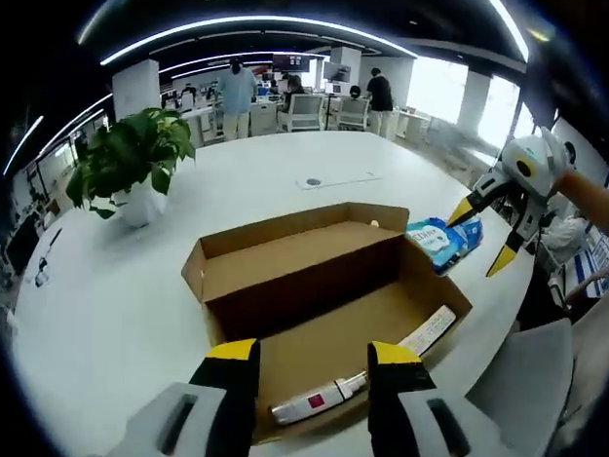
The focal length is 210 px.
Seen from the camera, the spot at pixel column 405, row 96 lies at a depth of 149.4 inches.
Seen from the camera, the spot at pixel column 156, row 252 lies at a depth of 13.9 inches.
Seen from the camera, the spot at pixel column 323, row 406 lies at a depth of 6.0 inches.
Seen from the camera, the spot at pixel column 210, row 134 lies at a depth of 108.6 inches.
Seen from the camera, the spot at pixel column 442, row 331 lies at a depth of 7.3 inches.
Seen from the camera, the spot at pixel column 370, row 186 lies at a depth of 22.7 inches.
